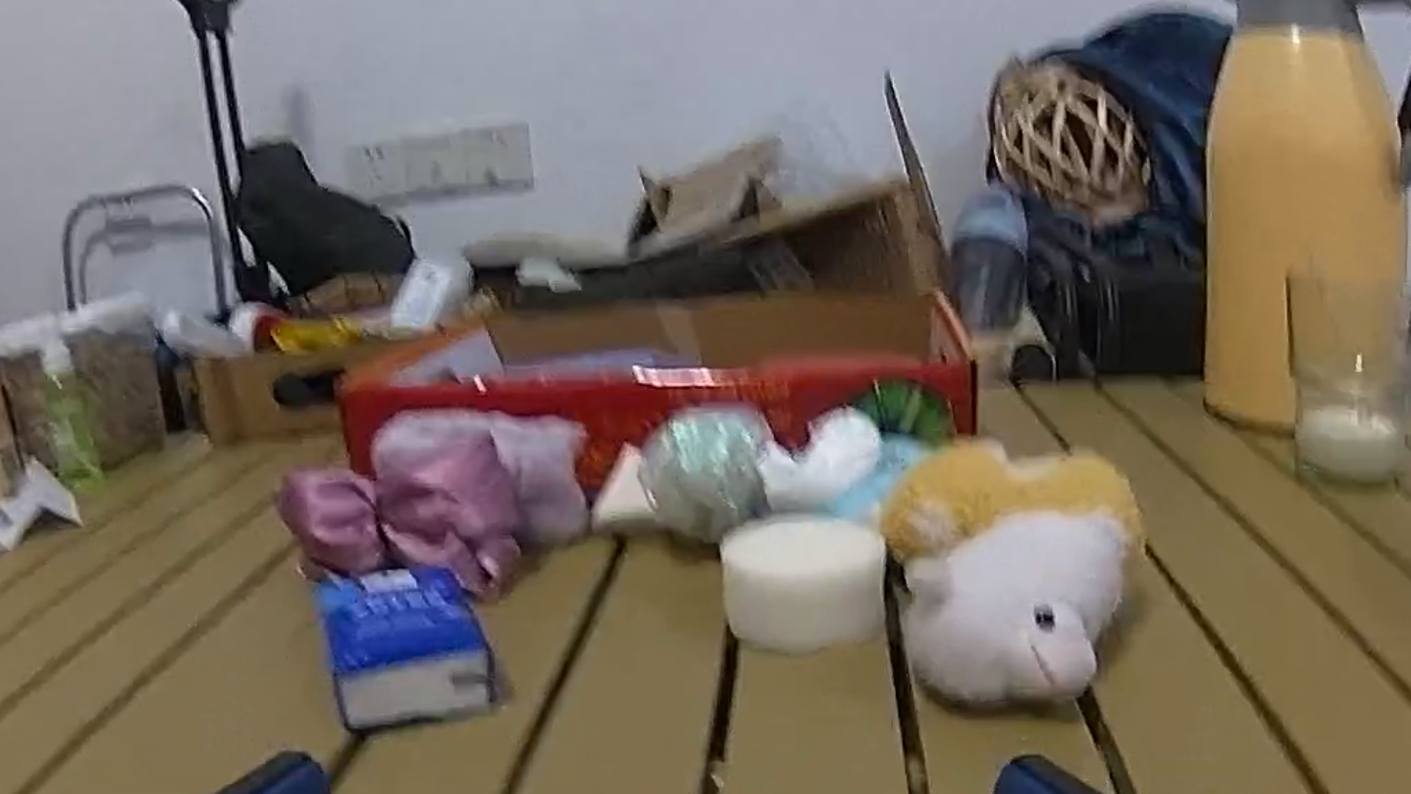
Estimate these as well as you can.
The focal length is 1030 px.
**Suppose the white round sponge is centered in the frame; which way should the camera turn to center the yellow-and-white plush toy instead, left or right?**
right

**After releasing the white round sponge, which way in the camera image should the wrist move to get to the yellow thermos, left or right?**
right

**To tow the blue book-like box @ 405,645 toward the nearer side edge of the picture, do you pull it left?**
yes

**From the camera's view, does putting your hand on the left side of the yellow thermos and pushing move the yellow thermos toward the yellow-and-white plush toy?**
no

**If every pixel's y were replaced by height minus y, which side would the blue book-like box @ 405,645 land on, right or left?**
left

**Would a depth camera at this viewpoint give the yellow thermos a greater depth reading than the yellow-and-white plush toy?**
yes

